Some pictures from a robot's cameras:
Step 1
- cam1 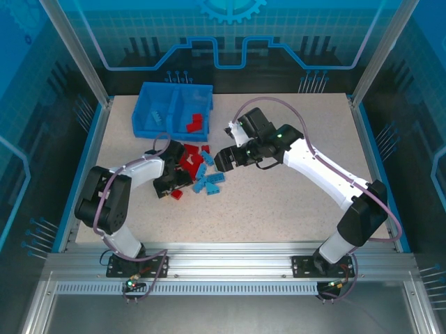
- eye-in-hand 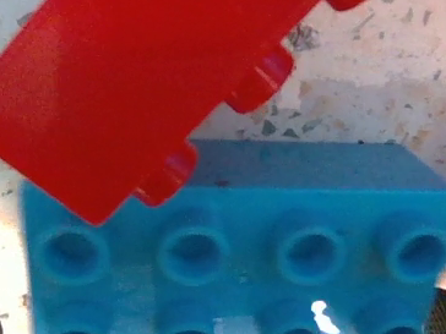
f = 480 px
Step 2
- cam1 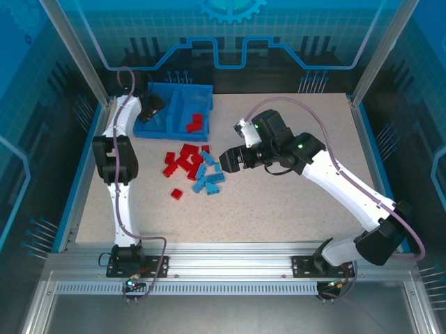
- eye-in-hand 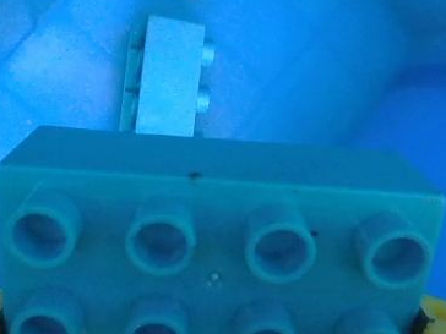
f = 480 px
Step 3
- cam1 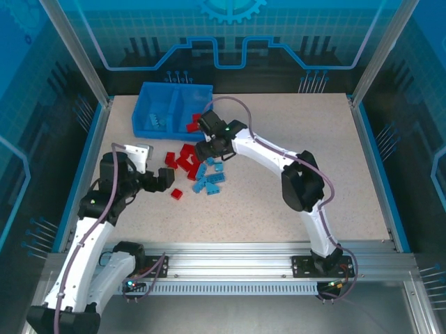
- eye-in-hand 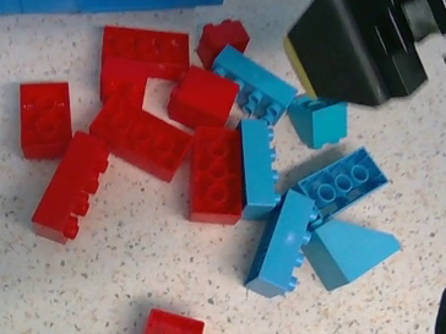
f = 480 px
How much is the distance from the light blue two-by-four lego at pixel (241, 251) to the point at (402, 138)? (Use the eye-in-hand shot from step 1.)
38 millimeters

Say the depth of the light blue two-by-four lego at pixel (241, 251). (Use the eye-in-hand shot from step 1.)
71 millimeters

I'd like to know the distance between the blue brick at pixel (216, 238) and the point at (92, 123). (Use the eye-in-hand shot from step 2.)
115 millimeters

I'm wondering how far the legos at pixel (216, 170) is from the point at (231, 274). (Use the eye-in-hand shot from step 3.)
69 millimeters

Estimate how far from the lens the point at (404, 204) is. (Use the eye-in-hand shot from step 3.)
369 millimeters

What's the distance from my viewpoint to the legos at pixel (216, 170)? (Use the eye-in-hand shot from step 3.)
320 millimeters

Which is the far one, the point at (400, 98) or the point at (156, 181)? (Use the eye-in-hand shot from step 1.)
the point at (400, 98)

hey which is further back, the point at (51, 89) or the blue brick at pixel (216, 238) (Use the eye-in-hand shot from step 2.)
the point at (51, 89)

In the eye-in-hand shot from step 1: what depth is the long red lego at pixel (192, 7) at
45 millimeters

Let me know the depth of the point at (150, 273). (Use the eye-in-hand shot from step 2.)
68 millimeters

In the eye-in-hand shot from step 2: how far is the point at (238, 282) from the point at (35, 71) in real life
124 millimeters

